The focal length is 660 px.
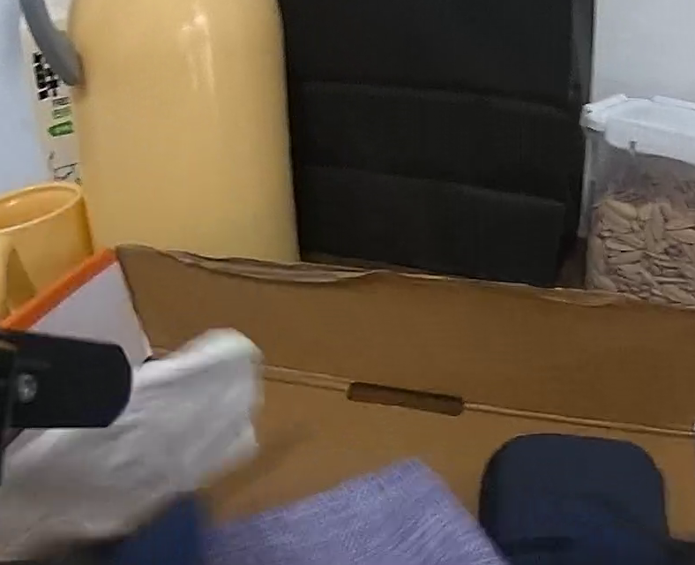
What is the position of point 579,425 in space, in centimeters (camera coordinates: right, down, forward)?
(11.0, 6.7, 29.5)

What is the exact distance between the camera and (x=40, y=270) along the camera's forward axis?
1.284 feet

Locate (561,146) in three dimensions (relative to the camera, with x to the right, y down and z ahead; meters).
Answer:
(0.132, -0.087, 0.389)

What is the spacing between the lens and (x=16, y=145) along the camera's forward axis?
797 millimetres

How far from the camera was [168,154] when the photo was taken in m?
0.361

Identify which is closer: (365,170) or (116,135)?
(116,135)

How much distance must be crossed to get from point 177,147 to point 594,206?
25.3cm

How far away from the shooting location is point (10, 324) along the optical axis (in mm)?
268

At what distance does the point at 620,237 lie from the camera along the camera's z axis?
38.2 centimetres

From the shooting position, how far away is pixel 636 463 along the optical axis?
9.18 inches

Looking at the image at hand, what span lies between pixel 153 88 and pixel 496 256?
0.246 metres

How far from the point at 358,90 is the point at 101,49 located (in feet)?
0.599

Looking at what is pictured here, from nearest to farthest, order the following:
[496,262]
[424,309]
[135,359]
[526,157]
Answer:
[424,309] → [135,359] → [526,157] → [496,262]

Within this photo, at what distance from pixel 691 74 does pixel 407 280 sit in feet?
1.022

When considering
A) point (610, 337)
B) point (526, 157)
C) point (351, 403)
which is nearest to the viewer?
point (610, 337)

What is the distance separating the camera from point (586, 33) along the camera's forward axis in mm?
378

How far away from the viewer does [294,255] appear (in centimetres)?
44.5

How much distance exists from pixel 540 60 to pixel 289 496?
0.941ft

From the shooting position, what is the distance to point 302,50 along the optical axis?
456 millimetres

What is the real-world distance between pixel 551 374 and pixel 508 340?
0.027 meters

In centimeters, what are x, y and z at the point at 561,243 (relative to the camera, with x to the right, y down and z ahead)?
(14.0, -2.7, 41.6)

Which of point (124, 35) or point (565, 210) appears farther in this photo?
point (565, 210)

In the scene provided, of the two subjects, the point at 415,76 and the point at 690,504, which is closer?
the point at 690,504
